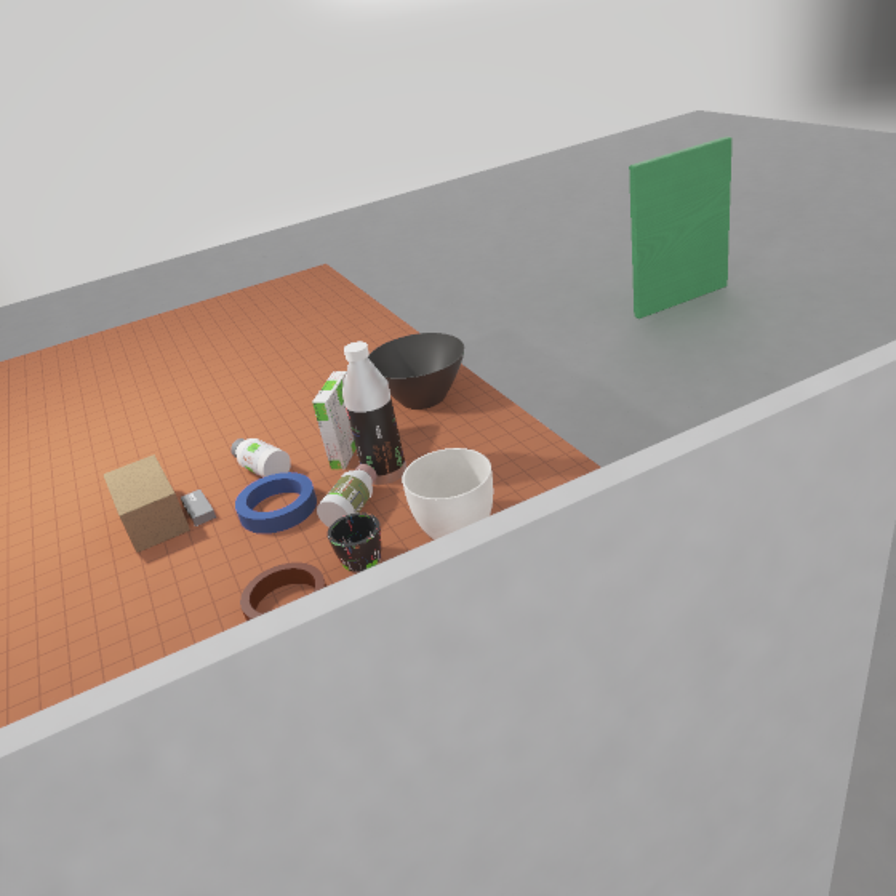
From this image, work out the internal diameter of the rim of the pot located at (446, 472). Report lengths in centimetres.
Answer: 10.3
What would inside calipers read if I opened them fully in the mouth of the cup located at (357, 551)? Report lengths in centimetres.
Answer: 5.3
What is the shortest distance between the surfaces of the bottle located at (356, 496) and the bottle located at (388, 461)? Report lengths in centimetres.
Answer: 0.7
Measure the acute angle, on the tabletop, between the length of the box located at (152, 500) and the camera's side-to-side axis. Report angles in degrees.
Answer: 60
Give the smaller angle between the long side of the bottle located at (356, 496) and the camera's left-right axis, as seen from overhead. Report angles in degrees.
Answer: 68
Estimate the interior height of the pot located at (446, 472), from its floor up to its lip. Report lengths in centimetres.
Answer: 7.5
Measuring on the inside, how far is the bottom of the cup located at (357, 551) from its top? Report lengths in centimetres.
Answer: 4.0
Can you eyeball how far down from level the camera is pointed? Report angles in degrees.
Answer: 32
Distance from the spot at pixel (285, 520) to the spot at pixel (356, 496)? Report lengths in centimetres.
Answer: 10.0
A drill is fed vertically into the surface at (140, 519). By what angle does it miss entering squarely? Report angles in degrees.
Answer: 89
